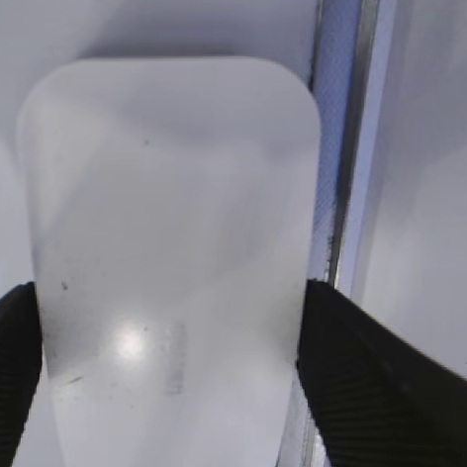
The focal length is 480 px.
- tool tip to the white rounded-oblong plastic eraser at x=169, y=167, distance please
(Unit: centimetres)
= 3.9
